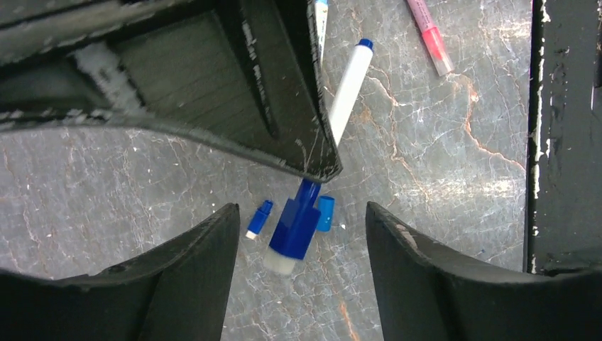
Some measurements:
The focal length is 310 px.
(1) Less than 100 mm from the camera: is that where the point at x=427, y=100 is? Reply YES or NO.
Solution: NO
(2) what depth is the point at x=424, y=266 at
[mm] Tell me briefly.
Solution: Around 77 mm.
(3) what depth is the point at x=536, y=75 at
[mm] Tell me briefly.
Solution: Roughly 251 mm from the viewpoint.
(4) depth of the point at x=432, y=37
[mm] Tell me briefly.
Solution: Around 248 mm.
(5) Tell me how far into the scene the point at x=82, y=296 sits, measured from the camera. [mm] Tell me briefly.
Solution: That's 45 mm.
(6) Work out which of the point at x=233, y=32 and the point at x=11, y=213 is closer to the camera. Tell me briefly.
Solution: The point at x=233, y=32, it seems.
